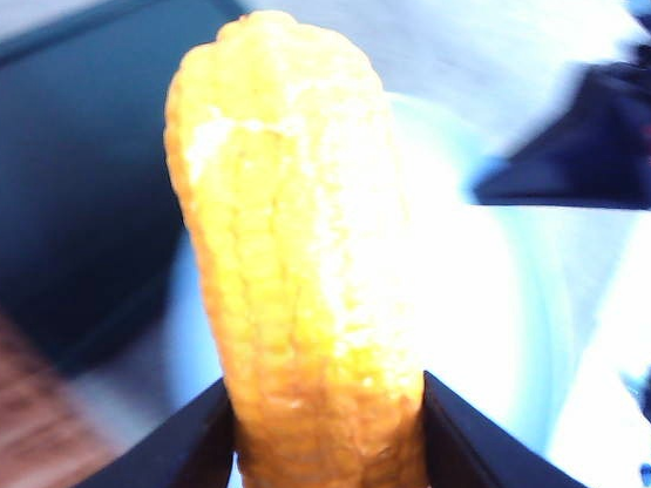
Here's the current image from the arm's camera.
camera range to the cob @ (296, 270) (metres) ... 0.09
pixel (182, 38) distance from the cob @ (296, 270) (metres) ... 0.32
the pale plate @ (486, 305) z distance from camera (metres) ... 0.32
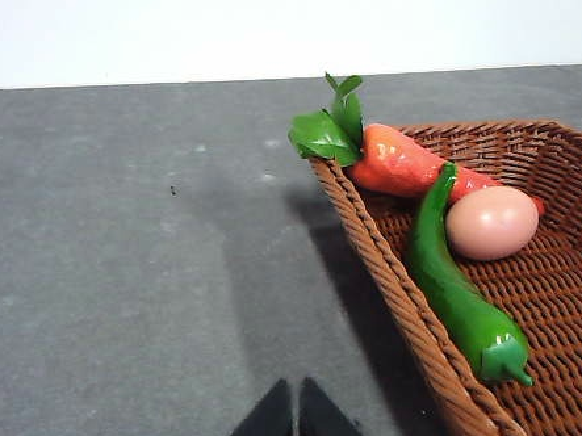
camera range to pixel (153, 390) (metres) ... 0.29
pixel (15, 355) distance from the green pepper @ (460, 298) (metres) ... 0.23
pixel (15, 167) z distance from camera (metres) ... 0.51
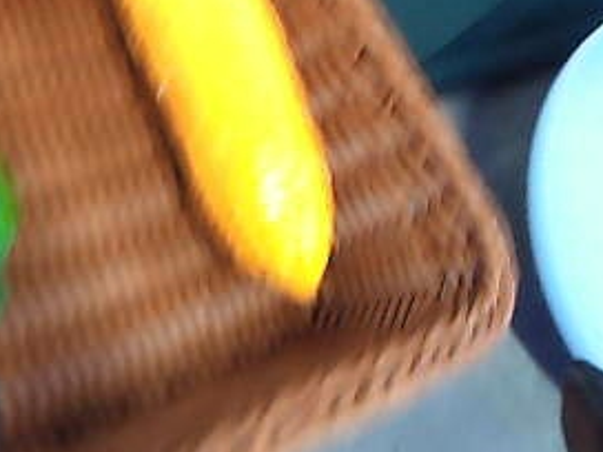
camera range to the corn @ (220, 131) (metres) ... 0.32
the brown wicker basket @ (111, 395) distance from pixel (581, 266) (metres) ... 0.19
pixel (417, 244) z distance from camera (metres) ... 0.33
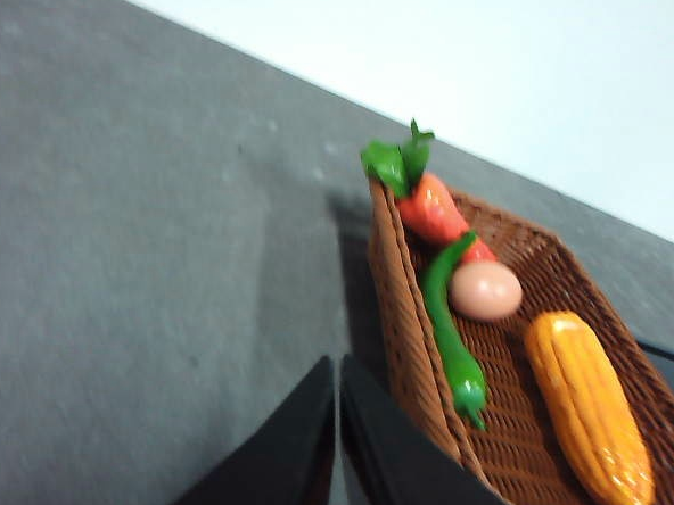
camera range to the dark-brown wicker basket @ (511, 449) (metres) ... 0.30
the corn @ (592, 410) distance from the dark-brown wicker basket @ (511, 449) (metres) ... 0.05
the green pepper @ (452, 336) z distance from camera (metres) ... 0.30
